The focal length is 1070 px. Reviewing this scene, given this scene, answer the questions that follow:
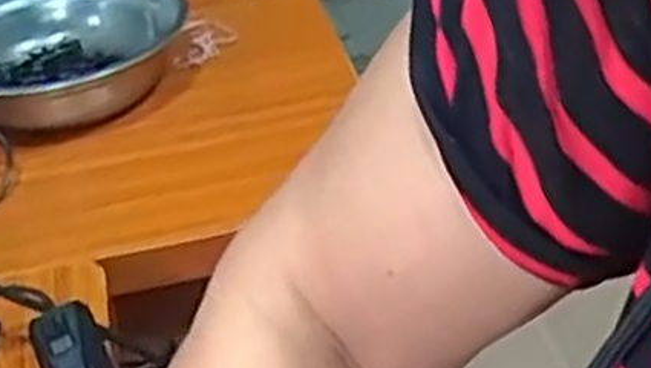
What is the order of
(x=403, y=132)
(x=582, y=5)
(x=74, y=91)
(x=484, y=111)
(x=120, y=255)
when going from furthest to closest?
(x=74, y=91) → (x=120, y=255) → (x=403, y=132) → (x=484, y=111) → (x=582, y=5)

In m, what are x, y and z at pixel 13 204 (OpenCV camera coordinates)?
(-0.201, 0.013, 0.687)

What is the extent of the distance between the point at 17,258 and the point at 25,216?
1.60 inches

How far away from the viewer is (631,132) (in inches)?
9.54

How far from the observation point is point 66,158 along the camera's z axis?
2.405 feet

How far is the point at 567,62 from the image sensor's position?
0.780ft

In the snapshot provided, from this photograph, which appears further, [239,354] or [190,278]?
[190,278]

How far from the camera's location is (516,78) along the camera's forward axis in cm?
24.7

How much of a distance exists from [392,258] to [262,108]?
0.480 meters

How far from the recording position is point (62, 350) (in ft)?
1.691

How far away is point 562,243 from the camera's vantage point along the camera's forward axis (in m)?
0.265

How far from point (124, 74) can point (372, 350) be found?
1.455ft

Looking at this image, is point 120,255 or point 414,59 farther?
point 120,255

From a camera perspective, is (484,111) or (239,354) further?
(239,354)

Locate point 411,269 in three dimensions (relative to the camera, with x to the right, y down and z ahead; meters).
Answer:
(0.023, 0.023, 0.290)

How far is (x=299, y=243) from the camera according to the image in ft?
1.054

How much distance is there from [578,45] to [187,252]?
1.462 feet

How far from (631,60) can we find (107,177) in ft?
1.695

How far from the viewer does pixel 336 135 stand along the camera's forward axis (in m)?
0.312

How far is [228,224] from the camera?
0.657 meters

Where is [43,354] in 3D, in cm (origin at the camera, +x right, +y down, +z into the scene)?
(-13.8, 8.4, 52.2)

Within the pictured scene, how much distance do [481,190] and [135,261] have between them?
1.354 feet

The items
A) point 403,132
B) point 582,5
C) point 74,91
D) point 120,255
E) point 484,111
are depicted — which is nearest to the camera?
point 582,5
